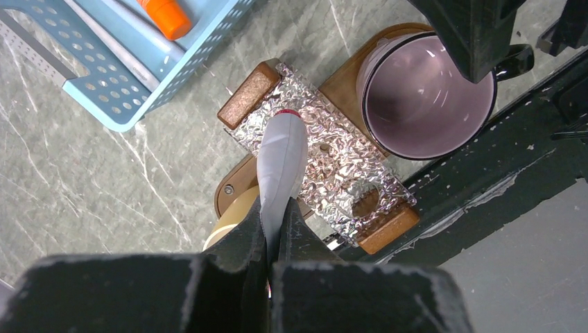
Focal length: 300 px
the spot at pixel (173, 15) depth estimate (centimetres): 28.0
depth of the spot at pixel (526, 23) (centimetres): 27.9
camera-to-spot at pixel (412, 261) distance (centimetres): 38.8
